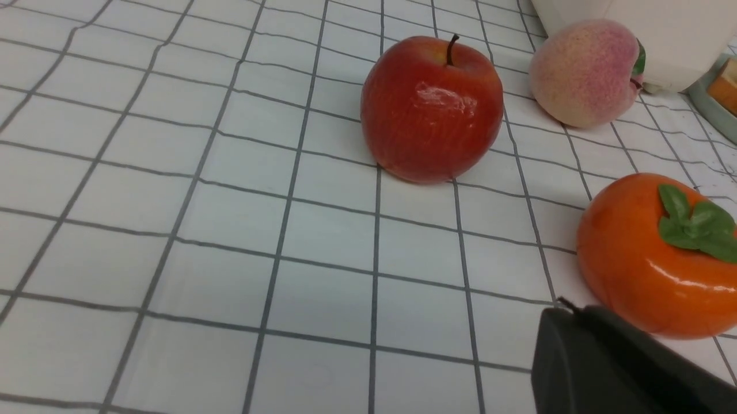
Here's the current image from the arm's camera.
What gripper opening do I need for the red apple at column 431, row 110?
7.4 centimeters
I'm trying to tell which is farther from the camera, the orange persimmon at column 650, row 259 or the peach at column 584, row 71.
the peach
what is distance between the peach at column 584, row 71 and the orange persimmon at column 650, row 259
16.6 centimeters
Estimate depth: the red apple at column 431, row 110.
25.3 centimeters
